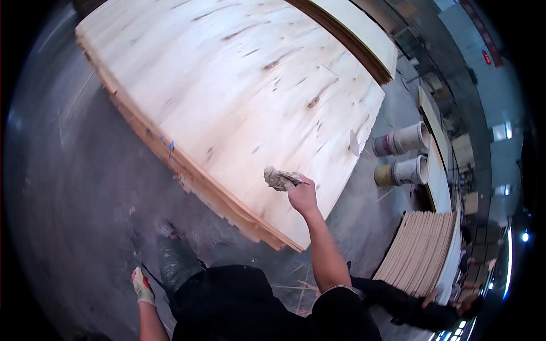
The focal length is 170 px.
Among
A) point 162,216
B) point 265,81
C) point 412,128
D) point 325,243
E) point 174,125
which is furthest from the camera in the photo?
point 412,128

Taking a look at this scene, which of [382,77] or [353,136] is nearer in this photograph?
[353,136]

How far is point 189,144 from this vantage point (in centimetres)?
58.0

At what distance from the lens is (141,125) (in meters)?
0.580

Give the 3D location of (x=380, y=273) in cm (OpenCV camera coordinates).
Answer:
(137.1, 127.3, 154.8)

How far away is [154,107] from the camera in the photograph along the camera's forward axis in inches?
21.12

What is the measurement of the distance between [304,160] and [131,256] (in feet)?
4.980

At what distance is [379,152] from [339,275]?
2001mm

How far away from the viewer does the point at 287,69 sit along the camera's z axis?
0.749 m

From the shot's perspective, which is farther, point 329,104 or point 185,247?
point 329,104

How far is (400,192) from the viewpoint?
1974 mm

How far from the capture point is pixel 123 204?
1.030 metres

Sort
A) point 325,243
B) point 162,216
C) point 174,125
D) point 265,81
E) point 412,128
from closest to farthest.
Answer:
point 325,243 → point 174,125 → point 265,81 → point 162,216 → point 412,128

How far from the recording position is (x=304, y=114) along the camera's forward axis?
2.460ft

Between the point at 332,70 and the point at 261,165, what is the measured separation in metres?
0.710

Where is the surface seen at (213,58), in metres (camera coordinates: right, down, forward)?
(-0.247, -0.498, 0.626)

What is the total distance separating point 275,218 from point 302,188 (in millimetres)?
262

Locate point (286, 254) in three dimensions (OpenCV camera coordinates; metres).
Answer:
(0.147, 0.724, 1.379)

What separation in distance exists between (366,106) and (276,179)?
32.75 inches

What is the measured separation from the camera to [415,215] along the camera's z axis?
1.672 metres

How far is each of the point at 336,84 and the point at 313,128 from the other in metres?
0.354

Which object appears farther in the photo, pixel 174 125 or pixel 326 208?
pixel 326 208

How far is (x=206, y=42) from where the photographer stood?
2.012ft
